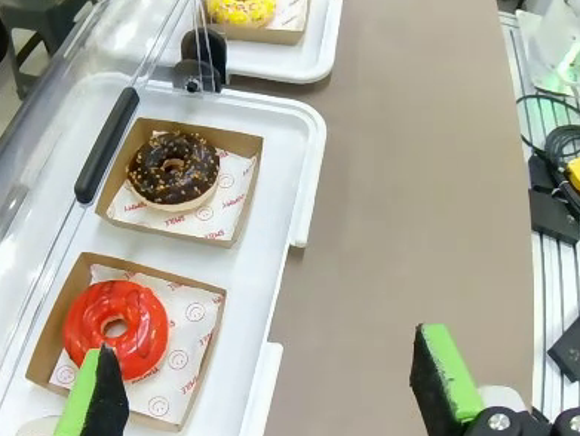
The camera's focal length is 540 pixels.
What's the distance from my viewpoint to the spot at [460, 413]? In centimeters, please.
9.7 centimeters.
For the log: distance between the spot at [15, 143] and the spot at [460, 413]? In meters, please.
0.374 meters.
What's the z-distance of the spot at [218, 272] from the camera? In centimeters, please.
49.7 centimeters.
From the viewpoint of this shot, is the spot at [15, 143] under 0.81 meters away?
Yes.
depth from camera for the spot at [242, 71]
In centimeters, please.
61.8 centimeters.
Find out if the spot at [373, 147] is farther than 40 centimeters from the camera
Yes.
